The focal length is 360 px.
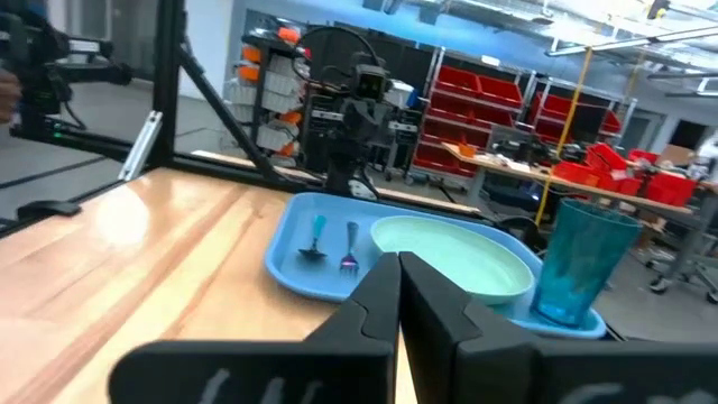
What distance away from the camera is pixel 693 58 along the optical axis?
14.524ft

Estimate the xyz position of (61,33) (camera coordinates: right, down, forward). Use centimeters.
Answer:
(-54.3, -30.9, 65.5)

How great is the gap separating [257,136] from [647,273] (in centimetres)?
358.7

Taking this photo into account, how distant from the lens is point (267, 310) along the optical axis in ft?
1.20

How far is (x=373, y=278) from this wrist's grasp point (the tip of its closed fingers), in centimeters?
2.6

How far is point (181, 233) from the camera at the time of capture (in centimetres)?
47.3

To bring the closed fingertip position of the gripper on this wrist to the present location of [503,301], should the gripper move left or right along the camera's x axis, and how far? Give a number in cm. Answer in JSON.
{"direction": "right", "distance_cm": 16.8}

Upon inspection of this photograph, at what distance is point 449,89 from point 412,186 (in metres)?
1.18

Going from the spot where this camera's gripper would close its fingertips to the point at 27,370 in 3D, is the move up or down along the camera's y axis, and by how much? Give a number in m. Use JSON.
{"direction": "down", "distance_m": 0.096}

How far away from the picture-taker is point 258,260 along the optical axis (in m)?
0.45

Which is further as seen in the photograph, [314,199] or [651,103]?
[651,103]

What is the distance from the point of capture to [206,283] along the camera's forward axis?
387 millimetres

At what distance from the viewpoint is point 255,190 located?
69.6 cm

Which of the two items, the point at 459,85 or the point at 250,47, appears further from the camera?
the point at 459,85

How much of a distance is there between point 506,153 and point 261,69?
5.977ft

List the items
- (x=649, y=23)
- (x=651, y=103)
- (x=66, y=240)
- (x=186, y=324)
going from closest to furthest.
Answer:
1. (x=186, y=324)
2. (x=66, y=240)
3. (x=649, y=23)
4. (x=651, y=103)

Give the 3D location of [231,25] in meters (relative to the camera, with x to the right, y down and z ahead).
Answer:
(-1.580, -2.191, 4.451)

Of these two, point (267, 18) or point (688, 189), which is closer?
point (688, 189)

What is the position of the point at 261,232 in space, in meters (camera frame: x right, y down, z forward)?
(-0.143, 0.043, 0.530)

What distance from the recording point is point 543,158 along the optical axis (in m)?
2.69

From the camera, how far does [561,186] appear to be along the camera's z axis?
2.45 meters

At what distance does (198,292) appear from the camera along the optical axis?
1.210 feet

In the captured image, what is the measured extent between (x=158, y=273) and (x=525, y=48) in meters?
5.21

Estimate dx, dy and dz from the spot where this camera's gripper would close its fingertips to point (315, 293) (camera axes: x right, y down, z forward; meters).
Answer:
(-0.057, 0.076, 0.273)

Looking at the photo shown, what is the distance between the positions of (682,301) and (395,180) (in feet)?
8.70

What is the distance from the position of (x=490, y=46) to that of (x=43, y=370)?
16.902 ft

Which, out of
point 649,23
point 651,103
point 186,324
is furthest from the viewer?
point 651,103
